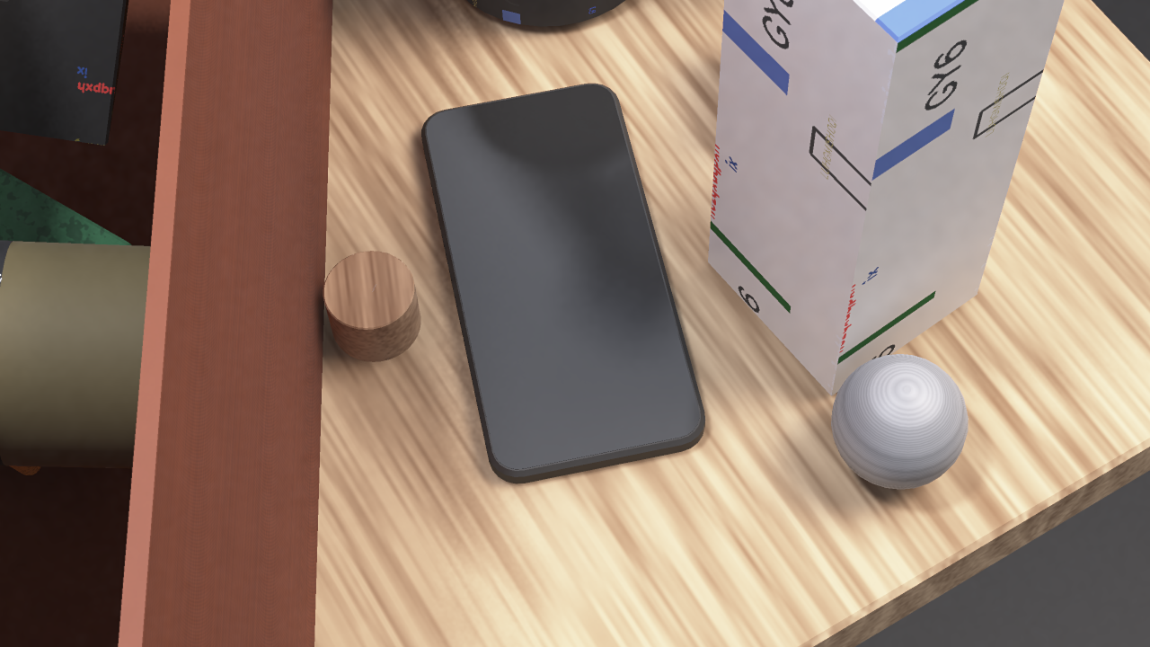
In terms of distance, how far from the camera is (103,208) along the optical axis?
689mm

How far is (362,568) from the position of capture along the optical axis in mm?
622

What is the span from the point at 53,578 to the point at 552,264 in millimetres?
193

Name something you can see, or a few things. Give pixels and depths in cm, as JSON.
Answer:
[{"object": "cylinder", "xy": [372, 305], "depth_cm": 64.4}, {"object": "phone", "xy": [560, 285], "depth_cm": 66.3}]

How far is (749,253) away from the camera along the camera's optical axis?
639mm

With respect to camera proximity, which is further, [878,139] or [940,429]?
[940,429]

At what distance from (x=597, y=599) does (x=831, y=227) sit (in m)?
0.14

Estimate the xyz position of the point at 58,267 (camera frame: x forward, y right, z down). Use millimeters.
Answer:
(505, -133, -15)

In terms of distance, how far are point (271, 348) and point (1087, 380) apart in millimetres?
274

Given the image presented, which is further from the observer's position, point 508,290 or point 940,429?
point 508,290

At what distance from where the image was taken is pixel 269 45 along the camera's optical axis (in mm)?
576

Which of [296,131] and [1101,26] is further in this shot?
[1101,26]

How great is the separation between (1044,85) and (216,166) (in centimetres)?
34.8

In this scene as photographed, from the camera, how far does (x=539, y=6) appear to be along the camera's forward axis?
71.1 cm

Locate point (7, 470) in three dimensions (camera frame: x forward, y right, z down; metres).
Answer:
(0.639, -0.186, 0.048)

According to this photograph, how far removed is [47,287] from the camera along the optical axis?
50.0 centimetres

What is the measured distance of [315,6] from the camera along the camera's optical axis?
2.251 feet

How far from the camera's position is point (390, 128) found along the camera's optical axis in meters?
0.71
